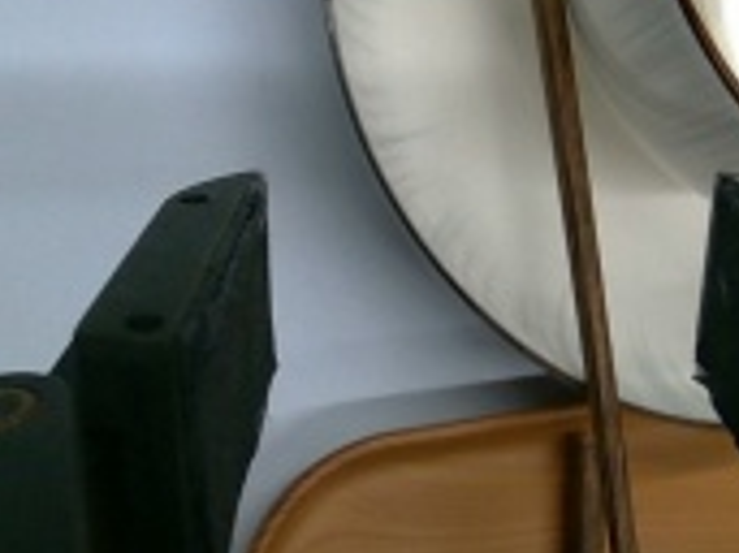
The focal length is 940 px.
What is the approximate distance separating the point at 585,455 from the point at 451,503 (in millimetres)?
33

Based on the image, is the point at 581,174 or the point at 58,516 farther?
the point at 581,174

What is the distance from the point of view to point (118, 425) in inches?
3.07

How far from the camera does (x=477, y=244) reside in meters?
0.184

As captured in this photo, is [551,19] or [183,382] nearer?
[183,382]

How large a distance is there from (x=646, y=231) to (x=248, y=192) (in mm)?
135

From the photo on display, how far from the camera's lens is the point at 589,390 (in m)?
0.185

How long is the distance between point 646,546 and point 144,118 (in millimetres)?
142

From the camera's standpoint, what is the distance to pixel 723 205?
102 millimetres

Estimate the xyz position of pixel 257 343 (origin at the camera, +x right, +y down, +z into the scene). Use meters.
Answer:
(-0.012, 0.007, 0.099)

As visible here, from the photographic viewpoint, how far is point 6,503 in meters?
0.065

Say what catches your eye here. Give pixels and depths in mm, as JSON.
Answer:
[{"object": "chopsticks", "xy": [572, 200], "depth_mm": 187}, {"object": "saucer", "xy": [442, 97], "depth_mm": 199}]

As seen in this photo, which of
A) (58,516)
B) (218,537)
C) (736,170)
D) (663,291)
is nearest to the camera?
(58,516)

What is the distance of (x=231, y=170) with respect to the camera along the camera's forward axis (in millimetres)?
193

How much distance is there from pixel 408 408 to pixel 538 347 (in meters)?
0.036

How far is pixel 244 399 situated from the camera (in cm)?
9.5

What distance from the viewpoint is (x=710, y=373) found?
109 mm

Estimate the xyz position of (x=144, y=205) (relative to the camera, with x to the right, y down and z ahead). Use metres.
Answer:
(-0.043, -0.014, 0.186)
